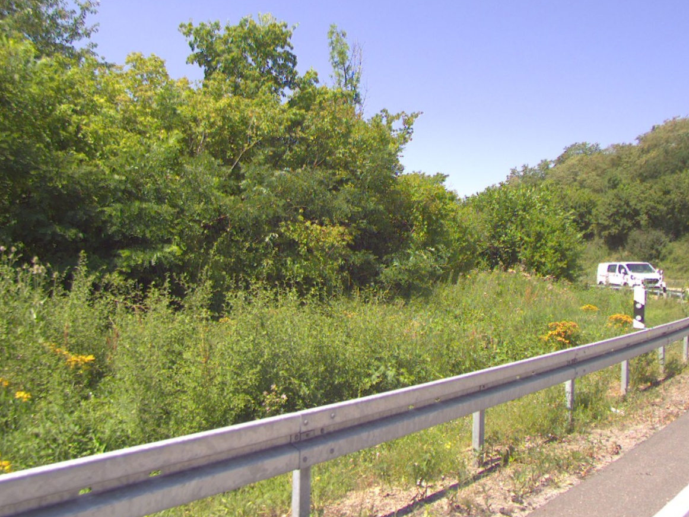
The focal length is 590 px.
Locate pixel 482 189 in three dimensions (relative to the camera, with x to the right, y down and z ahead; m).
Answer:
(6.86, -3.33, 30.66)

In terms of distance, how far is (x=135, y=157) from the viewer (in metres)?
10.2

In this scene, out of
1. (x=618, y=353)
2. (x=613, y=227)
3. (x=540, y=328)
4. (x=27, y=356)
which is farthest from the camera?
(x=613, y=227)

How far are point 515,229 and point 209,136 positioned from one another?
18185mm

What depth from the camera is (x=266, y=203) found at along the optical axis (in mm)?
11398

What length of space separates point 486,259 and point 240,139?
18926 millimetres

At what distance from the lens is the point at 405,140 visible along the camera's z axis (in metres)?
19.5

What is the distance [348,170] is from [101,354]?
1302cm

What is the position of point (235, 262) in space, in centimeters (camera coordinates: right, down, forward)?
(-257, 8, 1367)

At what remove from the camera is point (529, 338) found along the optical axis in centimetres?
1091

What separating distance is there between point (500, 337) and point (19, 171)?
882cm

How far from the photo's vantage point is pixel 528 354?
9.25 meters

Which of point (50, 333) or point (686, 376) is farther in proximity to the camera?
point (686, 376)

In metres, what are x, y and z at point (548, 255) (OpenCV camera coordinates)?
(9.17, -0.13, 28.10)

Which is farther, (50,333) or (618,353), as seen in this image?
(618,353)

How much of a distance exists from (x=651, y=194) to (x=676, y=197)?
3.29 metres

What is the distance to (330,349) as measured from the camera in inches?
275

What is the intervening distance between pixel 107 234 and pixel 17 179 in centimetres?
183

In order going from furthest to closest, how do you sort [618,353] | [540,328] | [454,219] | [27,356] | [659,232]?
[659,232], [454,219], [540,328], [618,353], [27,356]

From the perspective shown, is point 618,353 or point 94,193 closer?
point 618,353

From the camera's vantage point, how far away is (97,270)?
31.0 ft

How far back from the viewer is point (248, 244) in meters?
14.1

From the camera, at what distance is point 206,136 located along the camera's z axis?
576 inches
